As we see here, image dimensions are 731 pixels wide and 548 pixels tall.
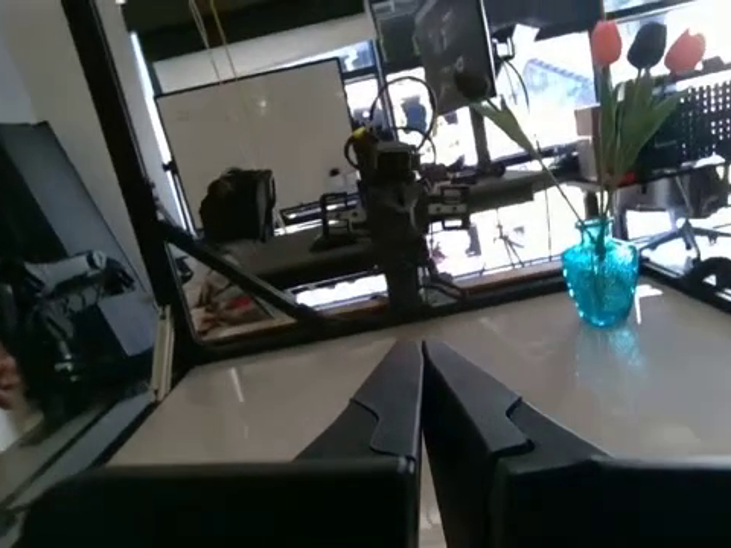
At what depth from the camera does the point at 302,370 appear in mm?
674

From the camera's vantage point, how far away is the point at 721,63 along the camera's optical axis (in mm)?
1983

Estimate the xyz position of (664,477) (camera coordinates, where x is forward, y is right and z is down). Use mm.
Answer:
(35, 22, 15)

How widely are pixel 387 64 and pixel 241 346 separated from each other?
311.2 centimetres

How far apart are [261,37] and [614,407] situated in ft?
11.716

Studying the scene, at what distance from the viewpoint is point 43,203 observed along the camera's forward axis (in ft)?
9.340

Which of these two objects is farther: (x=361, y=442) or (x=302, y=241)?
(x=302, y=241)

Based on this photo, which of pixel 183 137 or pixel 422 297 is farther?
pixel 183 137

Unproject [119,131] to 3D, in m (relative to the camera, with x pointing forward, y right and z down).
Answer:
(0.713, -0.350, -0.203)

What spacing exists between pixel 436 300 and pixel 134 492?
75.2cm

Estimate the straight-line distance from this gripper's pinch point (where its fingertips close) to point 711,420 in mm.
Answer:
390

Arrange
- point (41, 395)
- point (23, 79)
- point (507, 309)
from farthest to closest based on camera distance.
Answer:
1. point (23, 79)
2. point (41, 395)
3. point (507, 309)

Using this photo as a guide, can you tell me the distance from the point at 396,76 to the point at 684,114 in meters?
1.954

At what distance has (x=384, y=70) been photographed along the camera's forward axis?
346.4cm

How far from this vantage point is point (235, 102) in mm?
3068

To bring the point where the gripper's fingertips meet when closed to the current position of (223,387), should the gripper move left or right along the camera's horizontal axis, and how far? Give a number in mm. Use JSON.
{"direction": "left", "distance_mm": 208}

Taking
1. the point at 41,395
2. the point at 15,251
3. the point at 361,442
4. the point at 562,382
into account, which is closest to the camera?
the point at 361,442

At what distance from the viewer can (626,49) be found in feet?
1.770

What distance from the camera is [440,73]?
1.368 meters

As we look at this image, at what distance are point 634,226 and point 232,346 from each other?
341.3 cm

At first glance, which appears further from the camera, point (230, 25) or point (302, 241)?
point (230, 25)

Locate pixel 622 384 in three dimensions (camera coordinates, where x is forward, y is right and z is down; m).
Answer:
(0.462, 0.245, 0.105)

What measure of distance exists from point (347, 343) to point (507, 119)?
38.3cm

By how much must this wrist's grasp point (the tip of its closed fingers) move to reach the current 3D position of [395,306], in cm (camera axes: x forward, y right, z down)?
(65.9, 3.3, 3.2)

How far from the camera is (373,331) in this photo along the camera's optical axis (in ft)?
2.524

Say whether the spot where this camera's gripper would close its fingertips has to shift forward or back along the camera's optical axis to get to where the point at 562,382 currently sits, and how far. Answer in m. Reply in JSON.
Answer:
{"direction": "forward", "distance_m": 0.381}

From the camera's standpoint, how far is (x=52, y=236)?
2839 millimetres
